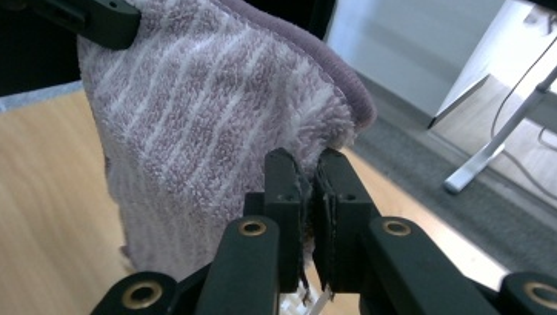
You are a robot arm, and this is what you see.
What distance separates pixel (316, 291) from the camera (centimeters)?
Around 34.0 centimeters.
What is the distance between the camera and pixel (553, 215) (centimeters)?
About 139.3 centimeters.
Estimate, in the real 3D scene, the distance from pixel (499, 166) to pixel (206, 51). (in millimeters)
Estimated: 1772 millimeters.
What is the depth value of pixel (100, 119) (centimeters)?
It's 15.6 centimeters away.
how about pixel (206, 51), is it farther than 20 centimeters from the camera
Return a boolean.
false
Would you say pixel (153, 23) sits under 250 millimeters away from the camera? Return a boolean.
true
